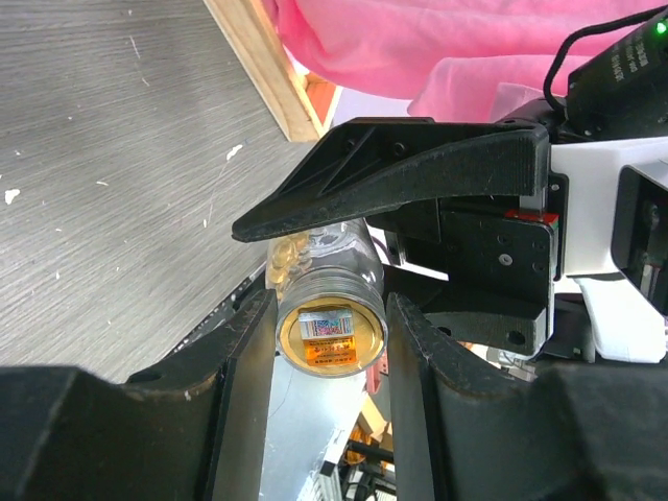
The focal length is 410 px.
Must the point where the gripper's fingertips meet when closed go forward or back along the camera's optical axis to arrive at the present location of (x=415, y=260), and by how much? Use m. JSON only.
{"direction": "forward", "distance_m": 0.079}

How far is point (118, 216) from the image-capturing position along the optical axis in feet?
1.08

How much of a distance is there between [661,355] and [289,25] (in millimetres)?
496

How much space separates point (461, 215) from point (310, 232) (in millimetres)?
67

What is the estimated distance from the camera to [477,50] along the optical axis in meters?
0.36

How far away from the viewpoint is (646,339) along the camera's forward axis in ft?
1.16

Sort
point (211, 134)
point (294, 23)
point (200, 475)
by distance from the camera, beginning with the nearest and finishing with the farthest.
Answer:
point (200, 475), point (211, 134), point (294, 23)

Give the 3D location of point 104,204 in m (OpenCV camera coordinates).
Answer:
(-0.180, -0.037, 0.317)

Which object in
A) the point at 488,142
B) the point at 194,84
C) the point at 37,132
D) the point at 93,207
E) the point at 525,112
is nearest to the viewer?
the point at 488,142

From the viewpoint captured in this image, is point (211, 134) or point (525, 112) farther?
point (211, 134)

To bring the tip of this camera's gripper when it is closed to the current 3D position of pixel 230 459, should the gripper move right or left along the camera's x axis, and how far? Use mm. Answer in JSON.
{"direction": "left", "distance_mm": 17}

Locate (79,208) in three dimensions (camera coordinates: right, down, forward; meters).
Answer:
(-0.188, -0.032, 0.299)

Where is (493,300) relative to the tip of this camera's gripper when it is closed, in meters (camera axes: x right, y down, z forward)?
(0.074, 0.005, 0.034)

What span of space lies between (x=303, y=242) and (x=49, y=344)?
0.779ft

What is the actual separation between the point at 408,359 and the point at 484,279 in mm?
117

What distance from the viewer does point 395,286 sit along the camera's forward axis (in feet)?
0.67

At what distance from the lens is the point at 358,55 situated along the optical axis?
414 millimetres

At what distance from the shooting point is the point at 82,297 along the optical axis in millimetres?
309

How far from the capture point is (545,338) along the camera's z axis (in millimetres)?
181

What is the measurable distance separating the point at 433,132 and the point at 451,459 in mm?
131

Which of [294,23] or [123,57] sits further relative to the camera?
[294,23]

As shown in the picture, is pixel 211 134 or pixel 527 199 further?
pixel 211 134

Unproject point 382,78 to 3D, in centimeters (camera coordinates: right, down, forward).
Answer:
(4.9, -17.7, 41.5)

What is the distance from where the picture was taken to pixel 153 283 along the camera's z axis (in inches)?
14.65

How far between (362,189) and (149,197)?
10.44 inches

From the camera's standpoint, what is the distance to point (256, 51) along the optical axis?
0.43 meters

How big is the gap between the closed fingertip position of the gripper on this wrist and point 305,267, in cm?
1.5
